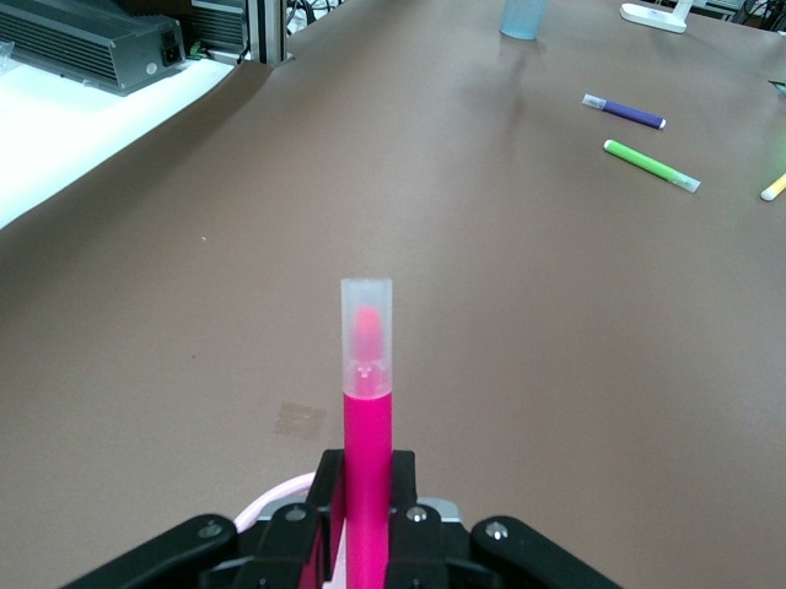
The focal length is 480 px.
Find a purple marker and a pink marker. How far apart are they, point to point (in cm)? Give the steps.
Purple marker: pixel (618, 109), depth: about 75.3 cm
Pink marker: pixel (366, 301), depth: about 15.1 cm
Offset across the image: about 47.3 cm
Depth offset = 75.3 - 15.1 = 60.2 cm
Straight-line distance = sqrt(offset across the image^2 + depth offset^2) = sqrt(47.3^2 + 60.2^2) = 76.6 cm
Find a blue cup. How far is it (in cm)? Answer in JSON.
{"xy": [513, 19], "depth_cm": 96.8}
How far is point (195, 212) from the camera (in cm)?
42.9
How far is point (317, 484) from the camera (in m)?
0.137
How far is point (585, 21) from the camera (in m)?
1.197
